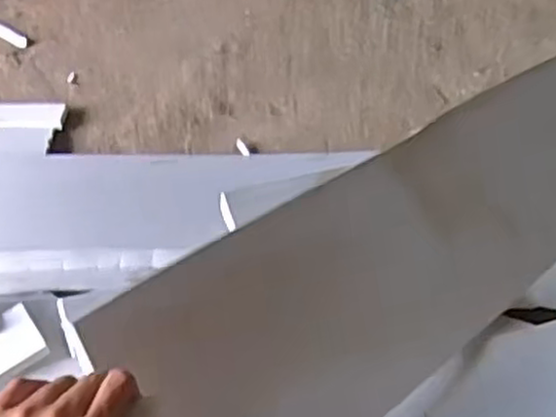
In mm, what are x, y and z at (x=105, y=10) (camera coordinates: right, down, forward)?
(-272, -311, 1132)

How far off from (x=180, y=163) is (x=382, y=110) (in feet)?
1.135

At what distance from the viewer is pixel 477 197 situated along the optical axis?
29.36 inches

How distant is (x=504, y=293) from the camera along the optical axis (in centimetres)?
74.6

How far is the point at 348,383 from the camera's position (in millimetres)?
642

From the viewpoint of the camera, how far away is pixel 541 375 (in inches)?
26.56

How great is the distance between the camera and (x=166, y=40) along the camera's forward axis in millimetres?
1095

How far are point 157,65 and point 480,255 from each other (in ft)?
1.823

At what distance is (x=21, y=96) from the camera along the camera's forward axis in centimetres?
100.0

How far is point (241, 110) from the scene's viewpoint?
0.998 m

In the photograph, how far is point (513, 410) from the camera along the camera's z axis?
658 mm

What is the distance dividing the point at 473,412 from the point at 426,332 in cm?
8.1

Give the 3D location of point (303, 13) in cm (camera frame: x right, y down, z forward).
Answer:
(3.9, -31.4, 116.8)

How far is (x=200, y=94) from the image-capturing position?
101.7 centimetres

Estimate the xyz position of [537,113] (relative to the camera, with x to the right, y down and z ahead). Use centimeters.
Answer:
(27.3, -10.0, 77.8)

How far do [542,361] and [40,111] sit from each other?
685mm

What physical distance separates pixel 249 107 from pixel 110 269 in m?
0.370

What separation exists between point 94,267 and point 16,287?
0.251 feet
